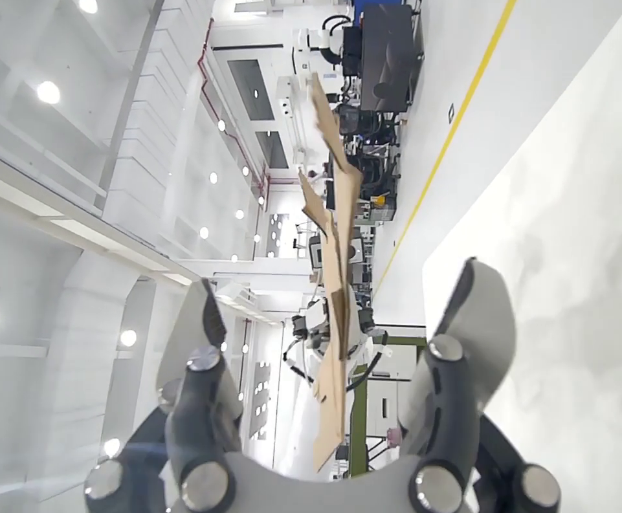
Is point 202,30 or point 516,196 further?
point 202,30

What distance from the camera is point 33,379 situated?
373.7 cm

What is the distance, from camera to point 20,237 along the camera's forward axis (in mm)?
3664

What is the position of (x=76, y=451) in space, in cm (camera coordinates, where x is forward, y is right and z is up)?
(395.2, -315.3, -259.2)

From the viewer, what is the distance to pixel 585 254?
10.06 inches

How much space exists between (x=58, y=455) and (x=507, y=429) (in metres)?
5.335

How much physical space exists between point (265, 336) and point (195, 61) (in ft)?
19.802

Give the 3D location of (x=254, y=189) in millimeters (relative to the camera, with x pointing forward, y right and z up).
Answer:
(8132, -1484, 1735)

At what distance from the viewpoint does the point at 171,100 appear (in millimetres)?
5253

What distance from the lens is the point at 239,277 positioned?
6128 mm

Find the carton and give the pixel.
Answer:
(338, 309)

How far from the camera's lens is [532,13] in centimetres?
95.1

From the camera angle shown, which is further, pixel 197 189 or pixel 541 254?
pixel 197 189

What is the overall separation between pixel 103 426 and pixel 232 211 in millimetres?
4971

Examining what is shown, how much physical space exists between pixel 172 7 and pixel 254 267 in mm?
4519

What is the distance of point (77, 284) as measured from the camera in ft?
13.582

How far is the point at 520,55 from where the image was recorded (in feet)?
3.435
